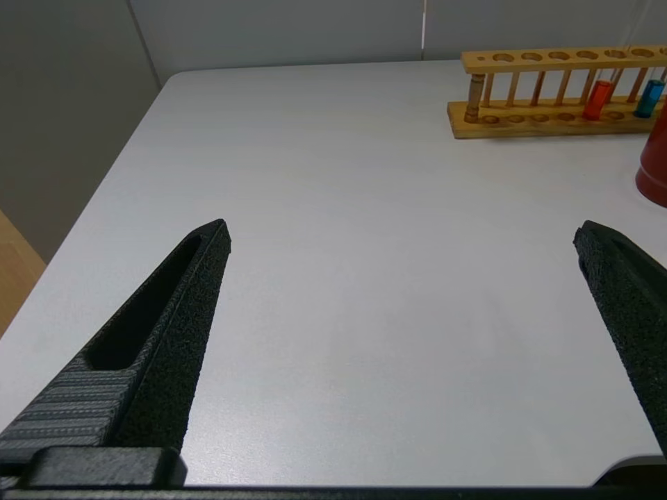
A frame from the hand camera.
Camera distance of the spot at <103, 285>? About 39.7 cm.
If I'm looking through this camera, how far away is the spot at <176, 228>? Roughly 43.8 cm.
In this picture, how far from the camera is the spot at <347, 362>? Its depth is about 32.3 cm.
I want to know how far the spot at <291, 119> is from the camera. Estimated at 55.7 cm.
From this vantage point, how far off is the spot at <346, 385>? Maybe 31.1 cm.
How far from the camera would you say the spot at <254, 132> is? Maybe 54.2 cm.
What's the distance to the spot at <356, 305> from the camera position? Somewhere near 35.7 cm.
Estimate the distance that separates the spot at <176, 228> and the spot at <254, 132>. Somewhere around 16.8 cm.
